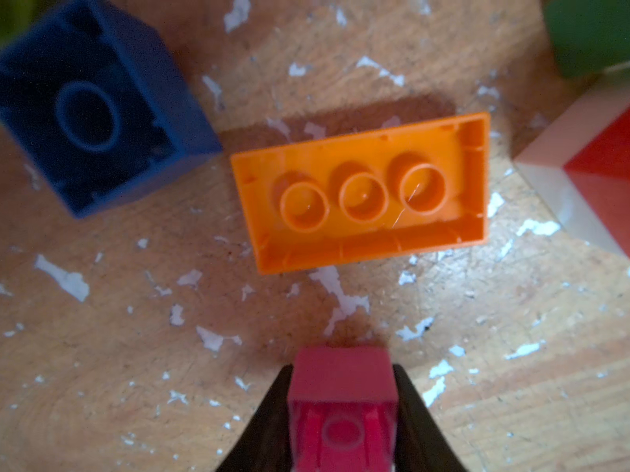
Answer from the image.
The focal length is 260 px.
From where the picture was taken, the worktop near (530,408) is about 9.9 centimeters away.
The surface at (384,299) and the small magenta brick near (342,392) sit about 3.0 centimeters from each other.
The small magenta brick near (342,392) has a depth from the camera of 7.9 centimeters.
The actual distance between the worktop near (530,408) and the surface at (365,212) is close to 10.4 centimeters.
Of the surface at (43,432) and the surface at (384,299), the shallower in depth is the surface at (384,299).
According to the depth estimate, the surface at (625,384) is 9.1 centimeters from the camera.
